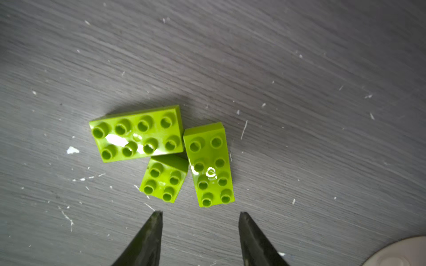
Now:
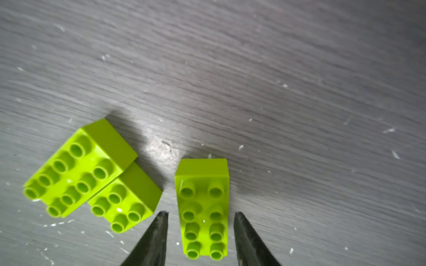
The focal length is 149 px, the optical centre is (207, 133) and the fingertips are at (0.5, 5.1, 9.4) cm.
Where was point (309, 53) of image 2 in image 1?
[319, 32]
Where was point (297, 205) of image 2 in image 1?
[302, 158]
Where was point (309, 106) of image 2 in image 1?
[316, 74]
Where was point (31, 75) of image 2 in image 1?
[96, 29]
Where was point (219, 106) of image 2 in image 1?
[251, 69]
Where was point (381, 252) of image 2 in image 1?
[360, 201]
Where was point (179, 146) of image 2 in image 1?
[214, 102]
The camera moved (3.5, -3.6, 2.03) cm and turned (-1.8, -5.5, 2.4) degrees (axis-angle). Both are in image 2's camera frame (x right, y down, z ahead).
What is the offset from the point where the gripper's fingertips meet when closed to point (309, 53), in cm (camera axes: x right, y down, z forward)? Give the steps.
In image 1: (319, 32)
Lens distortion: small, but non-square pixels can throw off triangulation
Estimated depth ~ 7.7 cm
Right of the camera ~ 5.3 cm
Down from the camera ~ -3.9 cm
From the fingertips = (right, down, depth) - fingertips = (5.3, -3.9, 7.7) - (0.5, 5.1, 9.4) = (4.8, -9.0, -1.7) cm
Is that point where the fingertips would close? no
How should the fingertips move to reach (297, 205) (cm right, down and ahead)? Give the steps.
In image 1: (302, 158)
Lens distortion: small
With the camera's turn undone = (302, 158) rotated by (1.8, 5.5, -2.4) degrees = (324, 150)
Parallax in y = 150 - 205 = -55 px
Pixels from centre = 150 - 133 = 17 px
Depth = (focal length * move down - pixels from centre * move ahead) / parallax = (149 * (-3.6) - 17 * 2.03) / (-55) = (-536.4 - 34.51) / (-55) = -570.91 / (-55) = 10.4 cm
Right of the camera ~ 6.3 cm
Down from the camera ~ 4.7 cm
From the fingertips = (right, down, depth) - fingertips = (6.3, 4.7, 10.4) - (0.5, 5.1, 9.4) = (5.8, -0.4, 1.0) cm
Is that point where the fingertips would close? no
